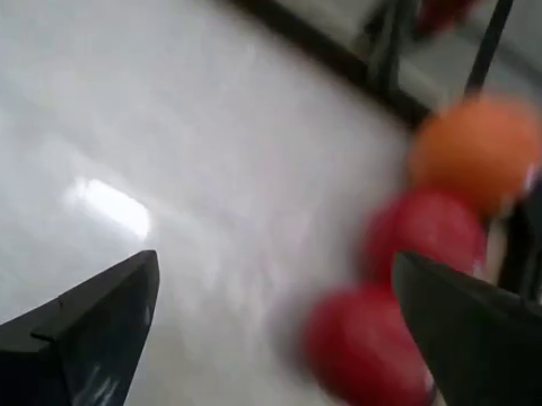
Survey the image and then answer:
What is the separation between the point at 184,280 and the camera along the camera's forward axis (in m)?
0.22

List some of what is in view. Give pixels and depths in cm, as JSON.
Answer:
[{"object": "orange ball", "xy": [478, 150], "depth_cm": 23.9}]

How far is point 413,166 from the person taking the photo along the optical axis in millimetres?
275

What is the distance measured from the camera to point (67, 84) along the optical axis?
0.762 feet

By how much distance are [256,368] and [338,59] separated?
249mm

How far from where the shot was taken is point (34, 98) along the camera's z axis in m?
0.22

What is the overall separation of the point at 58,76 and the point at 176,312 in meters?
0.17

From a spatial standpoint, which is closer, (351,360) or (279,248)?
(351,360)

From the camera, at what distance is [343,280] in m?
0.26

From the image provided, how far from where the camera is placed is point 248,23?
296 mm

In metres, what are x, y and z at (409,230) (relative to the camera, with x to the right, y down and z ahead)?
(0.082, 0.017, 0.228)

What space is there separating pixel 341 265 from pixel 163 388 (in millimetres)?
138

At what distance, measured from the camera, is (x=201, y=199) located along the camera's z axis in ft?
0.79

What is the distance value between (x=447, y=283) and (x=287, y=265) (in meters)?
0.17

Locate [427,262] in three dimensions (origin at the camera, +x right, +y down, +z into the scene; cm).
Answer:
(4.0, 1.5, 9.7)

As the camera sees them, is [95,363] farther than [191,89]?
No

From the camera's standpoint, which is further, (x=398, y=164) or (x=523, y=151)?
(x=398, y=164)

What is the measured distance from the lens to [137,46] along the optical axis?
257mm
